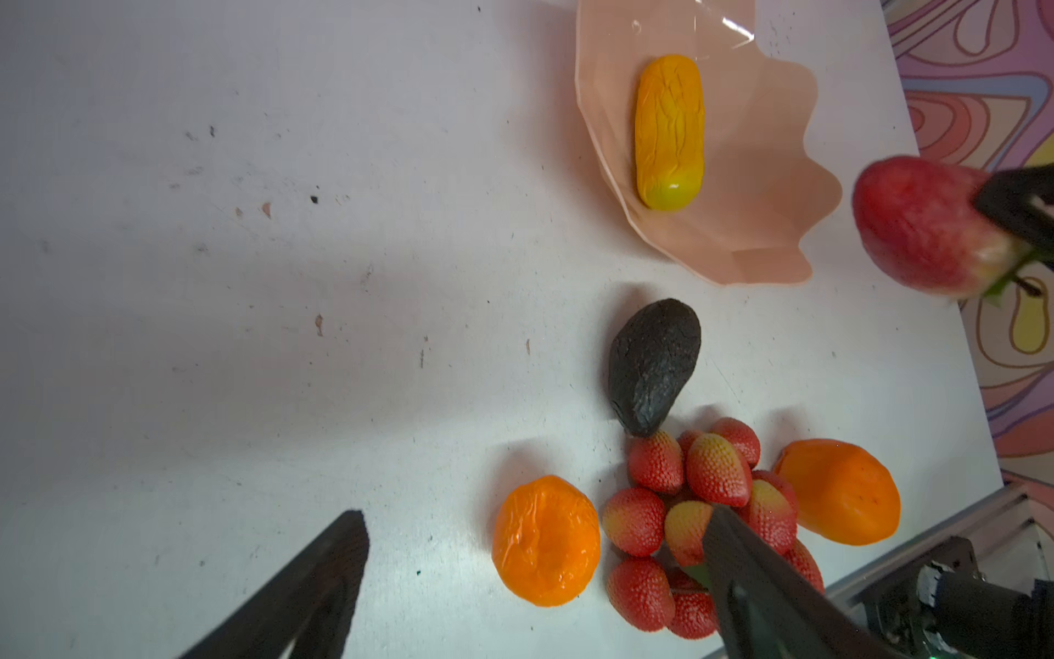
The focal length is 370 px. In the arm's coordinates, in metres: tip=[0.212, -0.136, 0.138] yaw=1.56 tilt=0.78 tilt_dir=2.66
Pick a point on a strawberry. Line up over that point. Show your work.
Strawberry: pixel (634, 511)
Where the gripper would land: (433, 467)
Gap right in the picture: about 0.114 m
Gap up in the picture: about -0.027 m
Picture right, in the arm's axes = (cos(yaw), sin(yaw)) = (cos(1.56), sin(1.56)) = (0.011, 1.000)
Picture up, in the arm's axes = (-sin(yaw), cos(yaw)) = (-1.000, 0.011)
Move = gap right * picture right + gap up * picture up = 0.114 * (0.011, 1.000) + (-0.027) * (-1.000, 0.011) = (0.028, 0.114) m
New position = tip + move = (0.212, -0.136) + (0.028, 0.114) = (0.240, -0.022) m
Distance to move = sqrt(0.028^2 + 0.114^2) = 0.117 m
Lined up to begin with (within 0.02 m)? 0.117 >= 0.02, so no
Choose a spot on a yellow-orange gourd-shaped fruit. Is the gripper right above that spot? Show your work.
Yellow-orange gourd-shaped fruit: pixel (667, 131)
Where the gripper would land: (433, 467)
Gap right in the picture: about 0.150 m
Gap up in the picture: about 0.213 m
Picture right, in the arm's axes = (cos(yaw), sin(yaw)) = (cos(1.56), sin(1.56)) = (0.011, 1.000)
Picture up, in the arm's axes = (-sin(yaw), cos(yaw)) = (-1.000, 0.011)
Move = gap right * picture right + gap up * picture up = 0.150 * (0.011, 1.000) + 0.213 * (-1.000, 0.011) = (-0.211, 0.152) m
New position = tip + move = (0.212, -0.136) + (-0.211, 0.152) = (0.001, 0.016) m
Distance to move = sqrt((-0.211)^2 + 0.152^2) = 0.260 m
Lined up (within 0.02 m)? 0.260 >= 0.02, so no
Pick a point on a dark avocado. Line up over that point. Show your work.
Dark avocado: pixel (653, 358)
Where the gripper would land: (433, 467)
Gap right in the picture: about 0.123 m
Gap up in the picture: about 0.057 m
Picture right, in the arm's axes = (cos(yaw), sin(yaw)) = (cos(1.56), sin(1.56)) = (0.011, 1.000)
Picture up, in the arm's axes = (-sin(yaw), cos(yaw)) = (-1.000, 0.011)
Move = gap right * picture right + gap up * picture up = 0.123 * (0.011, 1.000) + 0.057 * (-1.000, 0.011) = (-0.056, 0.124) m
New position = tip + move = (0.212, -0.136) + (-0.056, 0.124) = (0.156, -0.012) m
Distance to move = sqrt((-0.056)^2 + 0.124^2) = 0.136 m
Lined up to begin with (within 0.02 m)? 0.136 >= 0.02, so no
